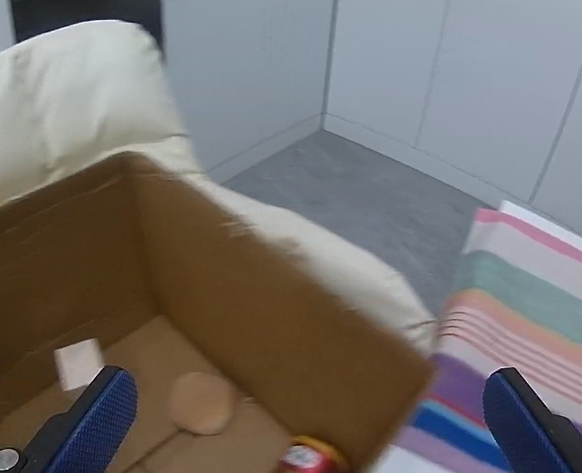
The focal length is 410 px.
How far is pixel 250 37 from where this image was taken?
1153mm

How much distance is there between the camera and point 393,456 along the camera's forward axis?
31.4 centimetres

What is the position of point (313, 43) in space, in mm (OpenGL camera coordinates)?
(78, 713, -1405)

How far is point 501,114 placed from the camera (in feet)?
3.899

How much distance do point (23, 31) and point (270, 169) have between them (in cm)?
97.9

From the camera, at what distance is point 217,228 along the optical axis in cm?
28.0

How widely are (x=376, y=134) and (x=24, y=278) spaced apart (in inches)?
57.17

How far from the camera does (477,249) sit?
52.8cm

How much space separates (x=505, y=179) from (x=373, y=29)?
710 mm

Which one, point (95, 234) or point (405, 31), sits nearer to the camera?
point (95, 234)

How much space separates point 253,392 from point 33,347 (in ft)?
0.755

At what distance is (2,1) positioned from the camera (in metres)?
0.557

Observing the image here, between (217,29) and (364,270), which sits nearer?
(364,270)

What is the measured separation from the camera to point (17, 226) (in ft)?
0.916

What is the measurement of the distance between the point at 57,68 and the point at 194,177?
223 mm

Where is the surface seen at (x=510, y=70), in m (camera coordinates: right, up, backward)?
(0.683, 0.532, -1.092)

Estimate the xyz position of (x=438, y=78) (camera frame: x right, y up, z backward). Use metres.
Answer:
(0.499, 0.544, -1.277)

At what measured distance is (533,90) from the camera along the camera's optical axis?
107.1 cm

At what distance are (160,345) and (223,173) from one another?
1.007 meters

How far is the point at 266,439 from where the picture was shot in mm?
357

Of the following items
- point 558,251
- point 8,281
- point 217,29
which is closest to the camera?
point 8,281

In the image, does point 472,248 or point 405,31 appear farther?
point 405,31

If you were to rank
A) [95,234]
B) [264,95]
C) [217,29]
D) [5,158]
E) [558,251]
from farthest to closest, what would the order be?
1. [264,95]
2. [217,29]
3. [558,251]
4. [5,158]
5. [95,234]
